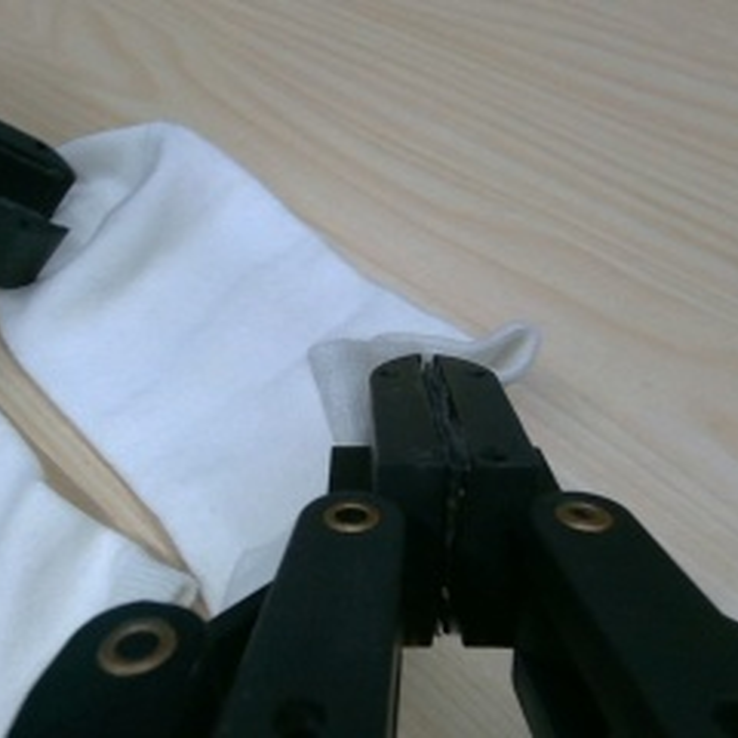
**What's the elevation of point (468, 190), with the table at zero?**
approx. 0 mm

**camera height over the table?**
approx. 142 mm

